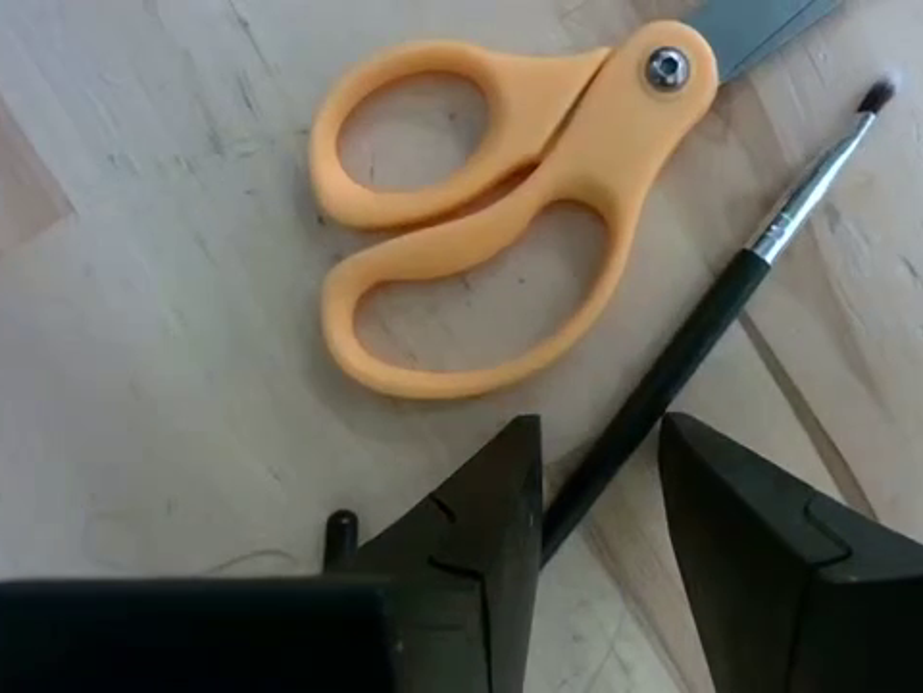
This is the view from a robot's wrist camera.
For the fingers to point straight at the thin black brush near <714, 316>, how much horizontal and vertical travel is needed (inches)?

right by 1 inch, up by 1 inch

